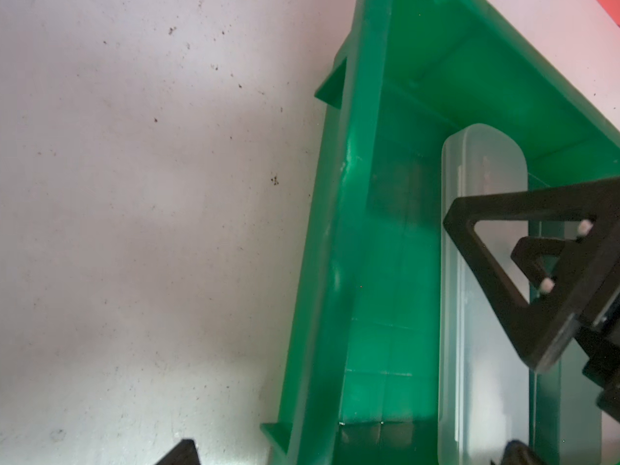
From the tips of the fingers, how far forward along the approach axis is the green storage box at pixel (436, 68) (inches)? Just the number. 6.0
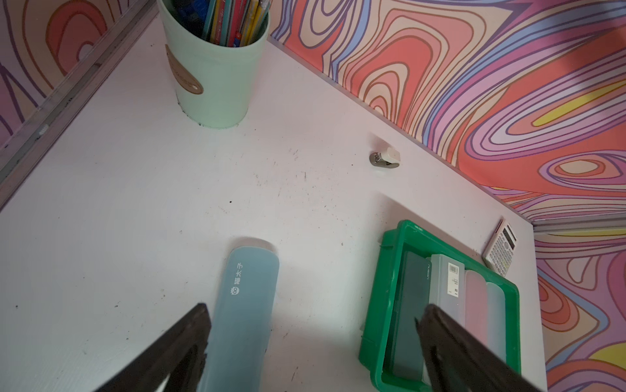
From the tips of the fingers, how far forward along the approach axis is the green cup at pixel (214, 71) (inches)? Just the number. 8.1
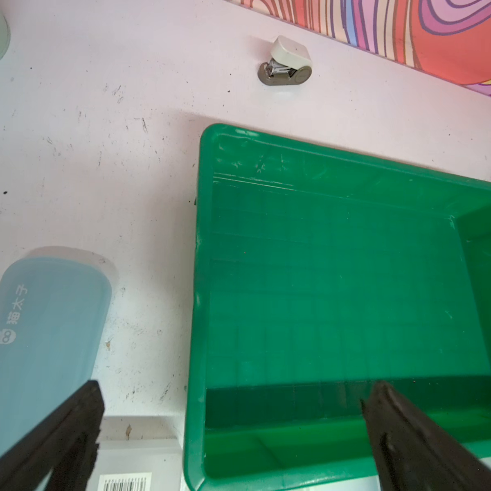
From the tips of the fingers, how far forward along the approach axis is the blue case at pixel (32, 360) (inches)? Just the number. 2.8
